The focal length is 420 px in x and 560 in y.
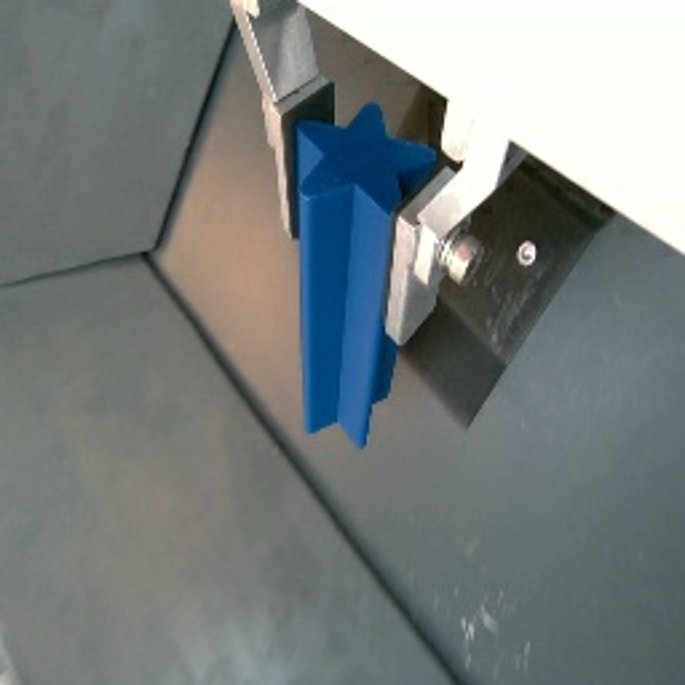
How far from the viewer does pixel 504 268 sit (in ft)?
0.794

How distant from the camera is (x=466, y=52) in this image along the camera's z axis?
0.224 feet

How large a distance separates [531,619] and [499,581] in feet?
0.079

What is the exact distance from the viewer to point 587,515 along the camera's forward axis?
0.789ft

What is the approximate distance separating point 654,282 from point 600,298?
0.024 meters

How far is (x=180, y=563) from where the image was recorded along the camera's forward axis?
0.298 m

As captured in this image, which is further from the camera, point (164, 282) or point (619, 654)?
point (164, 282)

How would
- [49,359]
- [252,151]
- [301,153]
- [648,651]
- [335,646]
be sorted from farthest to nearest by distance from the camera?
[49,359], [252,151], [335,646], [648,651], [301,153]

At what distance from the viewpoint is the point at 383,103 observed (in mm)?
272

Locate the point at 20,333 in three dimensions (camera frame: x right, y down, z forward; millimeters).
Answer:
(-272, -6, 357)

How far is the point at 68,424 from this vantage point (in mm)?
330

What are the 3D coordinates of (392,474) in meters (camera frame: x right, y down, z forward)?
(0.041, 0.071, 0.296)

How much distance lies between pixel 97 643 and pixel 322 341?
0.257 metres

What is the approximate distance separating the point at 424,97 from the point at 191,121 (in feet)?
0.634

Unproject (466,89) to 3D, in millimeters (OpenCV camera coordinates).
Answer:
(22, -32, 71)

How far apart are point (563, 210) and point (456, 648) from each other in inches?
8.86

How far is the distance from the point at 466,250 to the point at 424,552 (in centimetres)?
23.1

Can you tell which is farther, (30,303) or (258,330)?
(30,303)

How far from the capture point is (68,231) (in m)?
0.363

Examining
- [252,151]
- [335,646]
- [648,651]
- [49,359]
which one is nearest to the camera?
[648,651]

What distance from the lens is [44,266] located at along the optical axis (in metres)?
0.373

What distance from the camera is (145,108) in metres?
0.330

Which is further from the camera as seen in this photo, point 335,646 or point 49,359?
point 49,359
